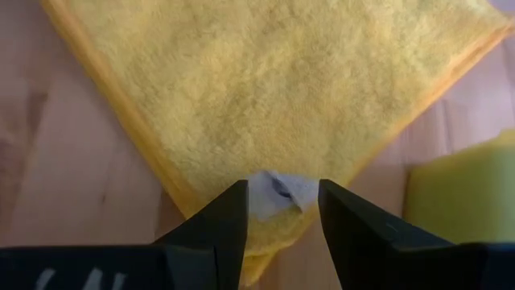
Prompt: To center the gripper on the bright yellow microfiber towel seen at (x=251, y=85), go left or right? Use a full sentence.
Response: The bright yellow microfiber towel seen at (x=251, y=85) lies to the gripper's left.

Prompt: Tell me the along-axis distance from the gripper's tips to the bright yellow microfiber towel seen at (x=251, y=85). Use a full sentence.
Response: Looking down the gripper's axis, the fingertips are behind the bright yellow microfiber towel seen at (x=251, y=85) by 31 mm.

